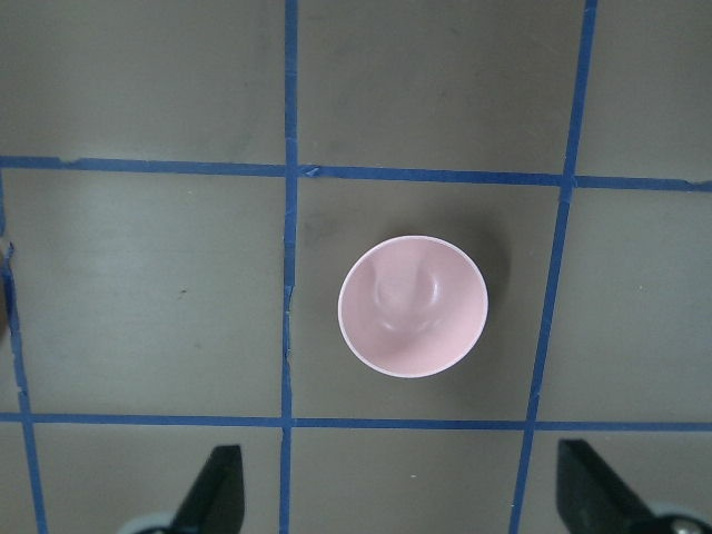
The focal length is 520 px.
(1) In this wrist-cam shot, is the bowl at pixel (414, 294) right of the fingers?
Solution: Yes.
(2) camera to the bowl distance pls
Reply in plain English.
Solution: The bowl lies at roughly 461 mm from the camera.
